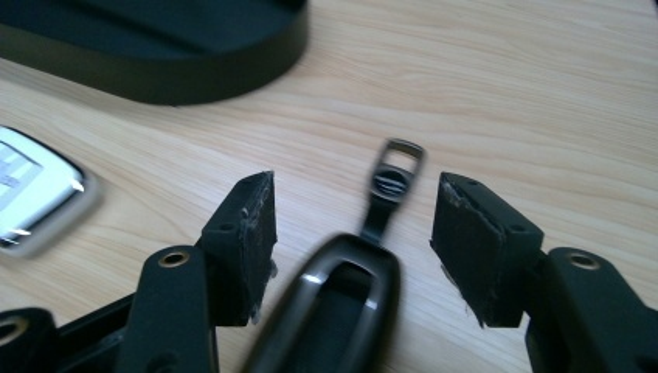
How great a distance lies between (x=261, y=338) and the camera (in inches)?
4.15

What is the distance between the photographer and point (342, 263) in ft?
0.388

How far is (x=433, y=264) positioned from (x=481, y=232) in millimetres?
68

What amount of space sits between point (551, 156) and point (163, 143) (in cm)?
20.5

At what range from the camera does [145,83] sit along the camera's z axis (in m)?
0.179

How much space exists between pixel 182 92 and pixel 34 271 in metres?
0.105

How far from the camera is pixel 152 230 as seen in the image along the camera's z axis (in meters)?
0.144

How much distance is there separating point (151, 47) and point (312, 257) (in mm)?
196

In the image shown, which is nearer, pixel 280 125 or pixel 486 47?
pixel 280 125

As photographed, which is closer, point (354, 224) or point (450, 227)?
point (450, 227)

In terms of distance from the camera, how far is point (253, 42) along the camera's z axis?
0.178 m

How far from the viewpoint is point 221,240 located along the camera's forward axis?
0.231ft

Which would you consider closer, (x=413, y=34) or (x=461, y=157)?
(x=461, y=157)

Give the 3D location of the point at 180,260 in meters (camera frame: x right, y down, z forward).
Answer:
(-0.030, 0.015, 0.069)

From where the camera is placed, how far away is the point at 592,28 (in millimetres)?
266

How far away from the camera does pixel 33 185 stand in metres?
0.137

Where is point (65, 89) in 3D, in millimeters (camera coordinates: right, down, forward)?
(-154, -57, 197)

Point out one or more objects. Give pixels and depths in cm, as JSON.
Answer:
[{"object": "black key fob", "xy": [342, 310], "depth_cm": 11.0}, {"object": "silver fob", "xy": [30, 193], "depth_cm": 13.5}]
